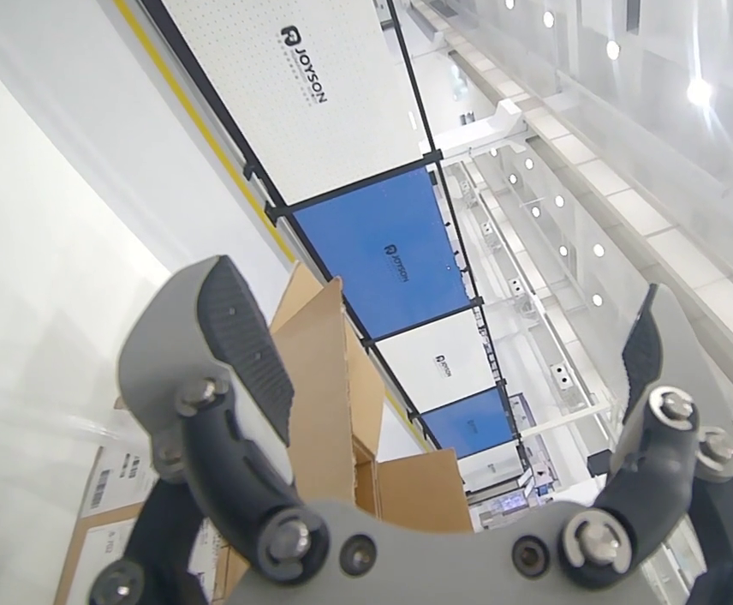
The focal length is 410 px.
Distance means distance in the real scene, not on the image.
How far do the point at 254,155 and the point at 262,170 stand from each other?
10.5 centimetres

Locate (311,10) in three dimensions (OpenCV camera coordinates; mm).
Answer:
(-294, -1465, 1994)

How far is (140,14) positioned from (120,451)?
7.688 ft

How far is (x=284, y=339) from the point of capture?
1.388ft

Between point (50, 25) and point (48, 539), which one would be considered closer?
point (48, 539)

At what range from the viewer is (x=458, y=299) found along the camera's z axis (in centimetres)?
351.4

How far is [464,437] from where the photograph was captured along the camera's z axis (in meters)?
5.235

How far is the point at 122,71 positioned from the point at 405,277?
7.070 ft

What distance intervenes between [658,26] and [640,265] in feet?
17.804

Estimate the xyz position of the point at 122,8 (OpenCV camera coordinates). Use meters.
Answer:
(-1.102, -1.307, 1.862)

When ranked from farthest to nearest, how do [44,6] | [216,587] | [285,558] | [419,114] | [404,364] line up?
1. [404,364]
2. [419,114]
3. [44,6]
4. [216,587]
5. [285,558]

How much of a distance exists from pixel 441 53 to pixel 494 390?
12.400 meters

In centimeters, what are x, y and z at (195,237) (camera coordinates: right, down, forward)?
(-75.2, -29.0, 194.4)

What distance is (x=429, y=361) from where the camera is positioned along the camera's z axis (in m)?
4.087

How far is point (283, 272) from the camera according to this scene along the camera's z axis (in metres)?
2.751

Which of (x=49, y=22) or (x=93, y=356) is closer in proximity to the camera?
(x=93, y=356)

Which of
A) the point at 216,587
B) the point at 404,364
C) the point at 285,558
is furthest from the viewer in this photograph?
the point at 404,364

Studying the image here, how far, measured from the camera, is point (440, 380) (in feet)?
14.283

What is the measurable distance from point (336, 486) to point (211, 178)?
2.232 m

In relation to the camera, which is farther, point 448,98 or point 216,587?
point 448,98

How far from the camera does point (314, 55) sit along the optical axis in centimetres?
214.2

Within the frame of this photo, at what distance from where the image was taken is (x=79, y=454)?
0.414 m

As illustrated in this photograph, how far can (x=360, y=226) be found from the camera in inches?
115.29
